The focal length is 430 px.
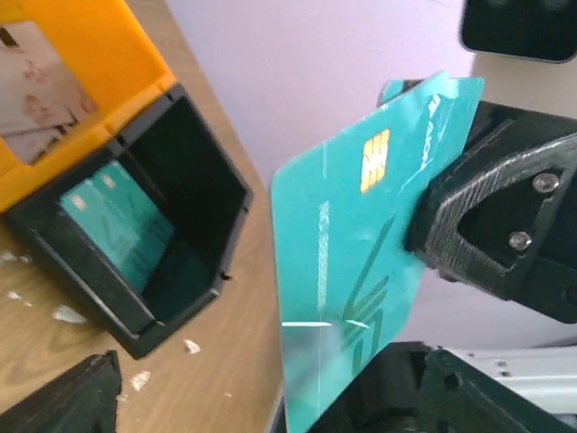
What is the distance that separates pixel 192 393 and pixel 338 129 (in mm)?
439

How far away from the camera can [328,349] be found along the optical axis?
10.4 cm

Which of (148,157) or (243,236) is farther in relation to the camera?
(243,236)

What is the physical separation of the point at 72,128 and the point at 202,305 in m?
0.172

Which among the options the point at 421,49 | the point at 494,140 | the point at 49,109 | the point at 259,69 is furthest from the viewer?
the point at 259,69

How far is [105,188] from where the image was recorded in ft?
1.075

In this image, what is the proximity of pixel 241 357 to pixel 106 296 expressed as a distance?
0.204 metres

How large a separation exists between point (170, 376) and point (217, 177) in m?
0.172

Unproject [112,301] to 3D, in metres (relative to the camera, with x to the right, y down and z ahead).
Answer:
(-0.106, 0.051, 0.249)

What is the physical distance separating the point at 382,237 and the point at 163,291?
0.241 meters

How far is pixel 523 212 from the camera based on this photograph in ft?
0.482

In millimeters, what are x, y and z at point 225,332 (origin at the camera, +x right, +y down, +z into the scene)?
(-62, 113, 410)

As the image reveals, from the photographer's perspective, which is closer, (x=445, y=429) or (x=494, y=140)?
(x=445, y=429)

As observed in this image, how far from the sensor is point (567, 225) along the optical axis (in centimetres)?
16.0

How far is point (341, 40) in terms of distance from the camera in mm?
603

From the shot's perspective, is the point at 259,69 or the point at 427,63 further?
the point at 259,69

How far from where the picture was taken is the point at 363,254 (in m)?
0.097

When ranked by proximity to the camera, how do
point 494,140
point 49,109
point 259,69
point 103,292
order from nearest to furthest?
1. point 494,140
2. point 103,292
3. point 49,109
4. point 259,69

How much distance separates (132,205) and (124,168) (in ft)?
0.116

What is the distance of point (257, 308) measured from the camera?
488mm

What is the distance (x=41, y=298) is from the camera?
249mm

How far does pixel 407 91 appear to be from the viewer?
8.7cm

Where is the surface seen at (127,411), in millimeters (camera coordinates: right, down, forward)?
(-107, 129, 273)
